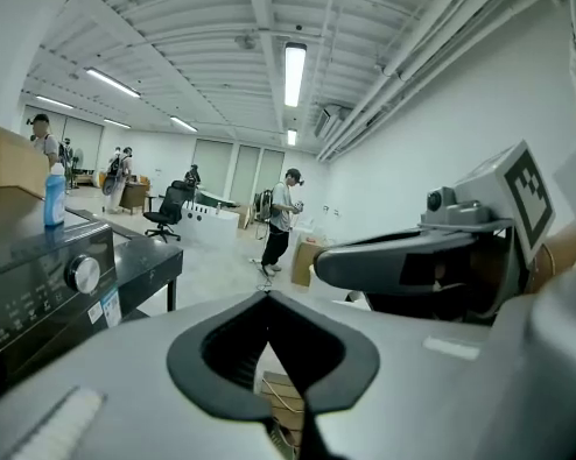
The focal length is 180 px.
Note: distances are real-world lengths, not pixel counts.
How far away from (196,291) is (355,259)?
2170mm

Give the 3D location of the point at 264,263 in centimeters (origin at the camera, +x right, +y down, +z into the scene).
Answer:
(-36.7, 53.2, 273.8)

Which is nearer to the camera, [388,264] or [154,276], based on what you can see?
[388,264]

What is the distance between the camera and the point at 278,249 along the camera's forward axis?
2632mm

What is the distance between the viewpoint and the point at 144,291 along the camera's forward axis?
613mm

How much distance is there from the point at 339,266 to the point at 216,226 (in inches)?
129.29

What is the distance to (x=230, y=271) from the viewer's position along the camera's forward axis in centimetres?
253.6

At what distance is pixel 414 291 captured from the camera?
0.093 meters

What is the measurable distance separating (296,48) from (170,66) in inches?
84.35

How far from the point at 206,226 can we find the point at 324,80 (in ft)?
10.126

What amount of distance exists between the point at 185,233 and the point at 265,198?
1.794 metres

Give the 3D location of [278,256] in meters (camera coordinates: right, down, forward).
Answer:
(-0.148, 0.411, 2.698)

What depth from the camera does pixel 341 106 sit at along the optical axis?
251.6 cm

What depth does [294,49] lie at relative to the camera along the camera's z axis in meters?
1.062

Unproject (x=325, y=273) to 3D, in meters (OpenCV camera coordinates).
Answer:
(0.026, 0.029, 0.119)

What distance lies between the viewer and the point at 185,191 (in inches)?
114.80

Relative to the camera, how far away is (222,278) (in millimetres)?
2293

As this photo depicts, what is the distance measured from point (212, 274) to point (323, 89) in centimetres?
313.9

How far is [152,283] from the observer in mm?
663
